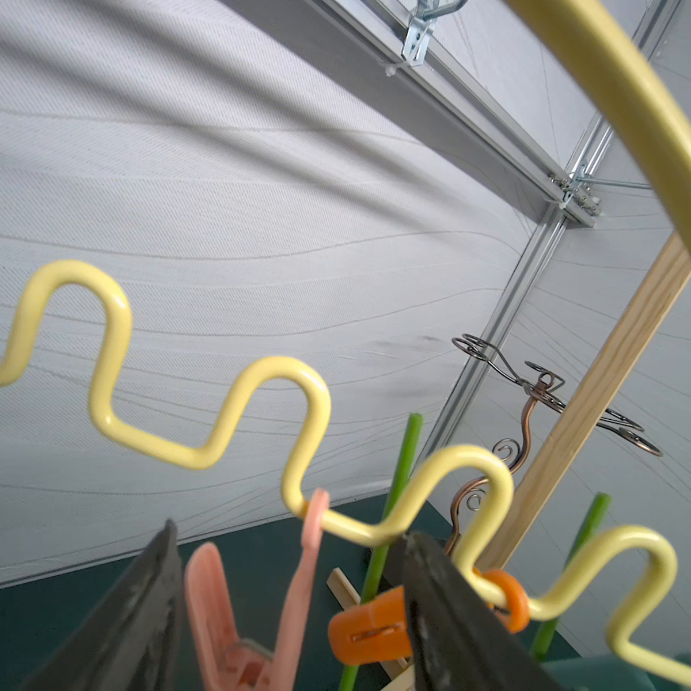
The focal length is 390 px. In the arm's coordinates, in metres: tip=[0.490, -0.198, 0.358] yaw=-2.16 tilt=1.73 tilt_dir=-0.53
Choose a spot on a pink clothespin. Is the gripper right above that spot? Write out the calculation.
Pink clothespin: pixel (237, 653)
Where the gripper would land: (295, 553)
Error right in the image ≈ -0.007 m
Error up in the image ≈ -0.009 m
Image right, in the arm's axes = (cos(yaw), sin(yaw)) = (cos(-2.16), sin(-2.16)) = (-0.556, -0.831)
Image up, in the arm's axes = (-sin(yaw), cos(yaw)) = (0.831, -0.556)
Move = error right · image right + error up · image up = -0.007 · (-0.556, -0.831) + (-0.009) · (0.831, -0.556) = (-0.004, 0.011) m
Target = tip + move = (0.490, -0.198) + (-0.004, 0.011) = (0.486, -0.187) m
Length of the move = √((-0.004)² + 0.011²) = 0.012 m
Lined up (within 0.02 m)? 0.012 < 0.02, so yes
